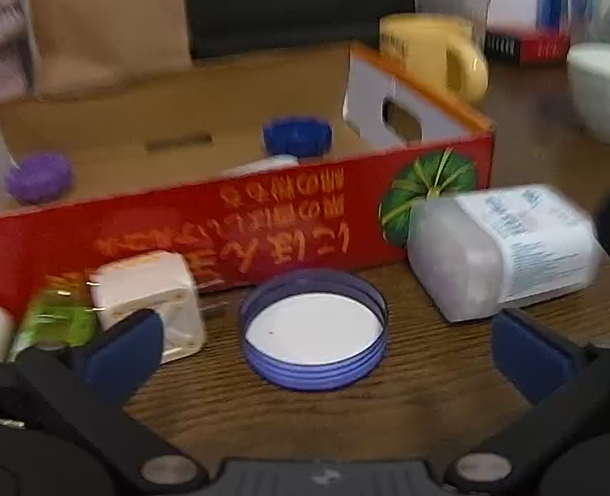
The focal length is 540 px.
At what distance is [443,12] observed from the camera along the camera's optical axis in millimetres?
569

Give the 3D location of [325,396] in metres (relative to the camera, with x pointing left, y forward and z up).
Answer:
(-0.008, 0.216, -0.062)

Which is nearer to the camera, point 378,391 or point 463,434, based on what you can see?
point 463,434

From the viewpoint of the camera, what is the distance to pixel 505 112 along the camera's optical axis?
480 mm

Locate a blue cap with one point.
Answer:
(298, 136)

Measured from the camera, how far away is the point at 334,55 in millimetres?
438

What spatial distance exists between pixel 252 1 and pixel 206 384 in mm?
443

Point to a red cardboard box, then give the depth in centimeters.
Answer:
(189, 235), 24.4 centimeters

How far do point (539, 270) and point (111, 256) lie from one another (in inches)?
7.73

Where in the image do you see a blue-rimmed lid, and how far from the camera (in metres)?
(312, 329), 0.237 metres

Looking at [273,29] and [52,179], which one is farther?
[273,29]

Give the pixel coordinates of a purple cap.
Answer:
(39, 177)

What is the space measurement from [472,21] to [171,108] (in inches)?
15.04

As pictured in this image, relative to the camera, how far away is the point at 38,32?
0.561m

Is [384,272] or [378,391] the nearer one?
[378,391]

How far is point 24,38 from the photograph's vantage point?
0.559m

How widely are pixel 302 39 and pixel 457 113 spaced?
0.318m

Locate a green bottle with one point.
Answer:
[56, 324]

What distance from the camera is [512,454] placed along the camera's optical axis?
6.5 cm

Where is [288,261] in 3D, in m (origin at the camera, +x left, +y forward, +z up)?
(0.008, 0.268, -0.007)

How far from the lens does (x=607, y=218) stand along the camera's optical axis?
13.2cm

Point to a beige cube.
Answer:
(149, 299)

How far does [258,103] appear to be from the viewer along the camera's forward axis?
1.460 feet
